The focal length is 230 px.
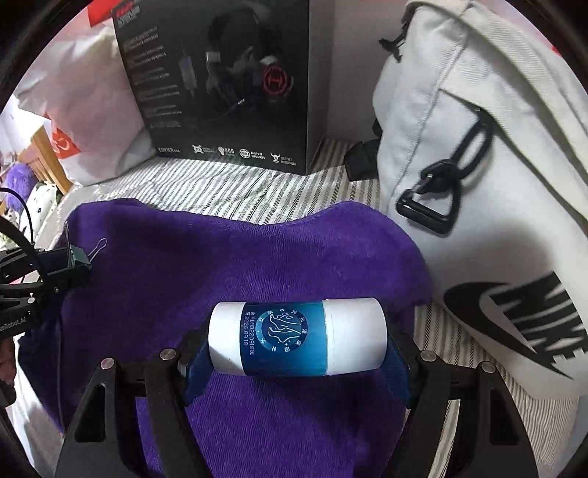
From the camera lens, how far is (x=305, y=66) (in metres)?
0.123

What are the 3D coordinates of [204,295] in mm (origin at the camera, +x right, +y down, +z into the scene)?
(-66, 32, 147)

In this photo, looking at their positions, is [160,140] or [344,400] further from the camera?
[160,140]

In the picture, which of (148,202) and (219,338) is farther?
(148,202)

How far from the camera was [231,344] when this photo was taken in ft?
0.268

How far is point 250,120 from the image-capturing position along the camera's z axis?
177 millimetres

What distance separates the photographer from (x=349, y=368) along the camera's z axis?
8.6 centimetres

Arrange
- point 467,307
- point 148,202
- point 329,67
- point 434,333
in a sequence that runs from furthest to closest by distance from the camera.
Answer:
point 148,202
point 329,67
point 434,333
point 467,307

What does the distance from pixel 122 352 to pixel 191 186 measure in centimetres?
17.5

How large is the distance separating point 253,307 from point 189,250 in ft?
0.295

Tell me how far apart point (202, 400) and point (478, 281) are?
0.177 metres

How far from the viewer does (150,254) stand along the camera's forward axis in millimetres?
161

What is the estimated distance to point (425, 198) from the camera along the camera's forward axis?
0.099 meters

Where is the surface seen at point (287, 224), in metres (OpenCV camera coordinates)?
(-0.007, -0.017, 0.144)

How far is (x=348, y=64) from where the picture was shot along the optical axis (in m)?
0.167

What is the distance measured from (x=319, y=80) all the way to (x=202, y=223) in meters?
0.153

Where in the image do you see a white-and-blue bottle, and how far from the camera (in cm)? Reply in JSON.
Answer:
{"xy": [298, 338], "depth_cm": 8.3}

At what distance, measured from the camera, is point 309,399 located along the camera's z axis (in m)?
0.112
